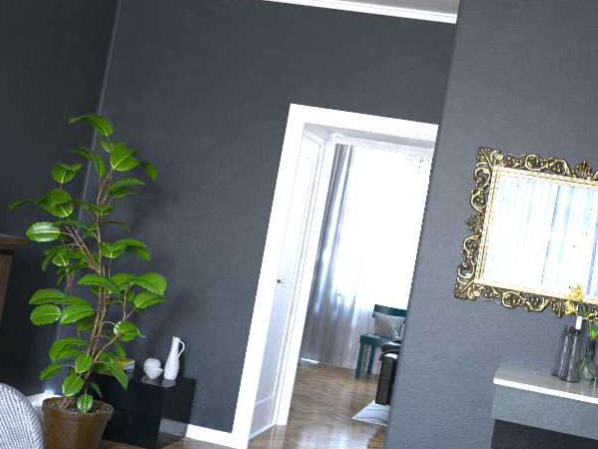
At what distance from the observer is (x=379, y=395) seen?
7356 mm

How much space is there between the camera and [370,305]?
33.7ft

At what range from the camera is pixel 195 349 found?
596 cm

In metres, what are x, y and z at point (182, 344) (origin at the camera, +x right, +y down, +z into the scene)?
(-0.77, 0.80, 5.99)

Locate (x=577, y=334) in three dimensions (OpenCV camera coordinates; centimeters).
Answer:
(131, 52, 407)

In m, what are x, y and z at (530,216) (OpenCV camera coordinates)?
(1.15, -0.04, 4.32)

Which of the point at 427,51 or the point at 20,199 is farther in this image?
the point at 427,51

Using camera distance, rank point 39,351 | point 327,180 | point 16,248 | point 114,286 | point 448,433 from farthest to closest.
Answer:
1. point 327,180
2. point 39,351
3. point 16,248
4. point 114,286
5. point 448,433

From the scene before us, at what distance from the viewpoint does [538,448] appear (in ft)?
12.2

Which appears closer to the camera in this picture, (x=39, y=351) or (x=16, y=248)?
(x=16, y=248)

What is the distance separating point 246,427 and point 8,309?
166 cm

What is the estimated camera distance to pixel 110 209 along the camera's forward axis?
4.98 m

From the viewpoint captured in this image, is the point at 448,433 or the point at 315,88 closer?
the point at 448,433

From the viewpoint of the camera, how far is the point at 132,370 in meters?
5.82

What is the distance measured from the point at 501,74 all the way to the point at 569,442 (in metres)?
1.85

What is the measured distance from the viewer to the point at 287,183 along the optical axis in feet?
19.1

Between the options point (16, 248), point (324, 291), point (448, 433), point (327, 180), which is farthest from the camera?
point (324, 291)

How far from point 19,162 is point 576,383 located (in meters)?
3.47

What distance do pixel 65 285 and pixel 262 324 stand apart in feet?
4.71

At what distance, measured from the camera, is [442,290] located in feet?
14.5

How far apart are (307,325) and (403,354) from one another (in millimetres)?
6015

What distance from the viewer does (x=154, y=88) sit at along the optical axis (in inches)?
242

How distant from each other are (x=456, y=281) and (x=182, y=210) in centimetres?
230
